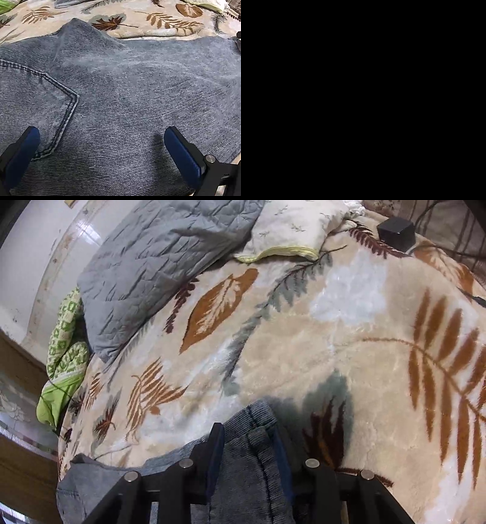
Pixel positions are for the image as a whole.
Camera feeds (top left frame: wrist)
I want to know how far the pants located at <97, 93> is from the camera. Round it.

0.14 metres.

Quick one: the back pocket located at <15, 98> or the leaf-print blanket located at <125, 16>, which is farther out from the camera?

The leaf-print blanket.

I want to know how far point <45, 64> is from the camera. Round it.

0.16 metres.

